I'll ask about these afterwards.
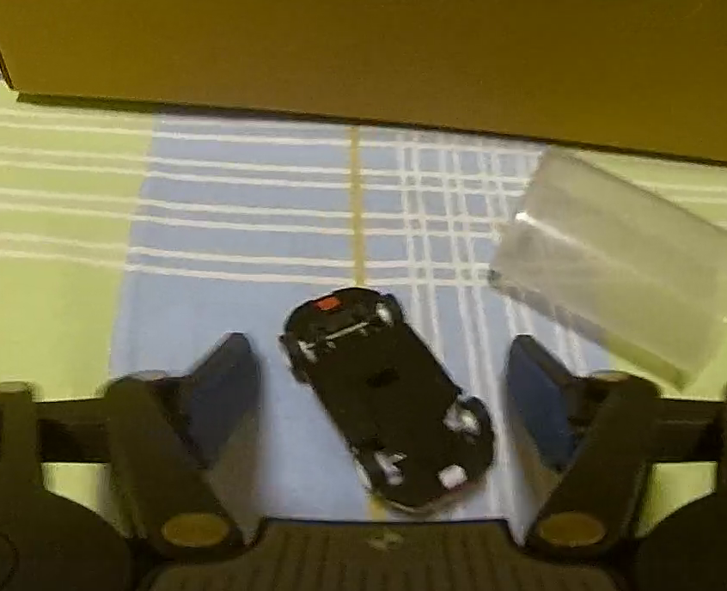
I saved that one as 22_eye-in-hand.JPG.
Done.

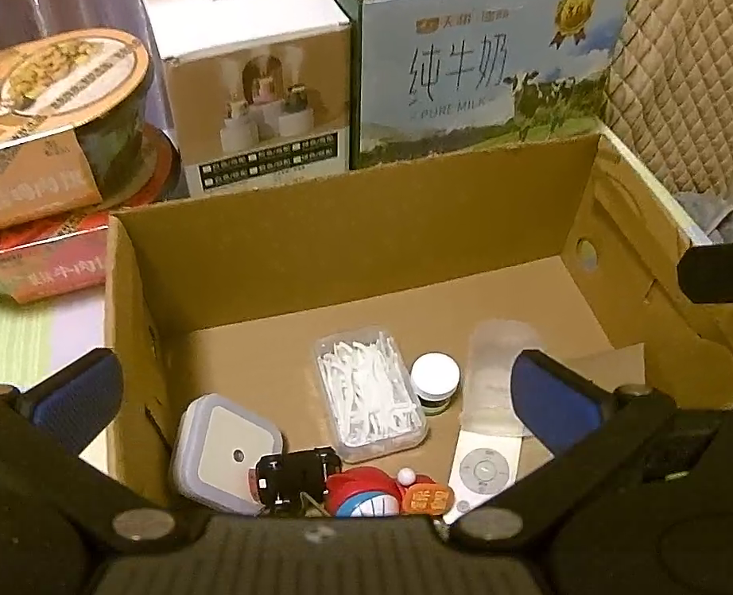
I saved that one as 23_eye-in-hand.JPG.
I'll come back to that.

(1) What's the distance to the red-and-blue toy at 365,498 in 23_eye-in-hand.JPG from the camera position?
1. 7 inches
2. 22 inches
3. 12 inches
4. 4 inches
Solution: 3
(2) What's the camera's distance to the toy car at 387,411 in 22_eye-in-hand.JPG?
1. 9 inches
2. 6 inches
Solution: 2
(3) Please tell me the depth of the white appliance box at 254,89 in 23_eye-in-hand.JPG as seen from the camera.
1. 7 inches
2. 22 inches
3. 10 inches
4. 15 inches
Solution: 4
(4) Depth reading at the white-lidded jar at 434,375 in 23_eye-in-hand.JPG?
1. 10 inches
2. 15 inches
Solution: 2
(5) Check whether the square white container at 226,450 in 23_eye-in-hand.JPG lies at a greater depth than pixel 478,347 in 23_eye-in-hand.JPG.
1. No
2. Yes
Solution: 1
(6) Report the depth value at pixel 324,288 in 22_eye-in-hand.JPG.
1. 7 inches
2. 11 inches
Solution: 1
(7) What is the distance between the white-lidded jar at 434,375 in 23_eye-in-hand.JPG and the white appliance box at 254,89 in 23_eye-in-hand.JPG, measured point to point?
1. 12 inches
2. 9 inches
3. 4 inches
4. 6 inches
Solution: 2
